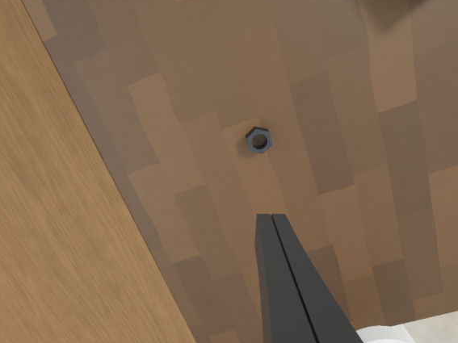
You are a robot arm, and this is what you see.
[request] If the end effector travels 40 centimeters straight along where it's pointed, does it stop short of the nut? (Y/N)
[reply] N
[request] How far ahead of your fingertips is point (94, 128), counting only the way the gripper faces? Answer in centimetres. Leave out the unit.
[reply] 17
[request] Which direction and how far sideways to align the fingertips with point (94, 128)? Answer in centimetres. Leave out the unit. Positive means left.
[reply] 12
